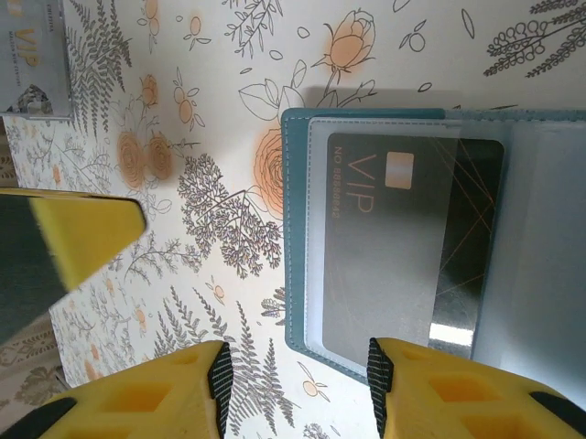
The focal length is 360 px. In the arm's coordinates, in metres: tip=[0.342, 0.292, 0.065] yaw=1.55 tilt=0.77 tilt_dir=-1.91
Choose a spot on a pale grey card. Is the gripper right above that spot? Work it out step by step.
Pale grey card: at (32, 55)
Spot straight below the gripper: (380, 302)
Error right in the picture ≈ -0.294 m
Error up in the picture ≈ 0.123 m
Picture right, in the arm's axes = (cos(yaw), sin(yaw)) = (cos(1.55), sin(1.55)) = (0.021, 1.000)
Picture up, in the arm's axes = (-sin(yaw), cos(yaw)) = (-1.000, 0.021)
Move = error right * picture right + error up * picture up = -0.294 * (0.021, 1.000) + 0.123 * (-1.000, 0.021) = (-0.129, -0.291) m
Goal = tip + move = (0.342, 0.292) + (-0.129, -0.291) = (0.213, 0.001) m
Length of the move = sqrt((-0.129)^2 + (-0.291)^2) = 0.318 m
Lined up (within 0.02 m)? 0.318 >= 0.02, so no
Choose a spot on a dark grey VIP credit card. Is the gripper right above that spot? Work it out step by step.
Dark grey VIP credit card: at (403, 247)
Spot straight below the gripper: (380, 302)
Error right in the picture ≈ 0.008 m
Error up in the picture ≈ 0.021 m
Picture right, in the arm's axes = (cos(yaw), sin(yaw)) = (cos(1.55), sin(1.55)) = (0.021, 1.000)
Picture up, in the arm's axes = (-sin(yaw), cos(yaw)) = (-1.000, 0.021)
Move = error right * picture right + error up * picture up = 0.008 * (0.021, 1.000) + 0.021 * (-1.000, 0.021) = (-0.021, 0.008) m
Goal = tip + move = (0.342, 0.292) + (-0.021, 0.008) = (0.321, 0.300) m
Length of the move = sqrt((-0.021)^2 + 0.008^2) = 0.022 m
Lined up (within 0.02 m)? 0.022 >= 0.02, so no
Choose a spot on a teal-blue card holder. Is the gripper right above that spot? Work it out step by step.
Teal-blue card holder: at (295, 229)
Spot straight below the gripper: (380, 302)
Error right in the picture ≈ -0.038 m
Error up in the picture ≈ 0.020 m
Picture right, in the arm's axes = (cos(yaw), sin(yaw)) = (cos(1.55), sin(1.55)) = (0.021, 1.000)
Picture up, in the arm's axes = (-sin(yaw), cos(yaw)) = (-1.000, 0.021)
Move = error right * picture right + error up * picture up = -0.038 * (0.021, 1.000) + 0.020 * (-1.000, 0.021) = (-0.021, -0.038) m
Goal = tip + move = (0.342, 0.292) + (-0.021, -0.038) = (0.321, 0.254) m
Length of the move = sqrt((-0.021)^2 + (-0.038)^2) = 0.043 m
Lined up (within 0.02 m)? 0.043 >= 0.02, so no
